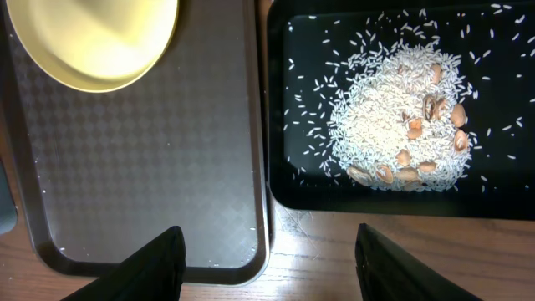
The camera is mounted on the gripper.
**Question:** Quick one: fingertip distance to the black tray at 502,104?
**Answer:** 26.6 centimetres

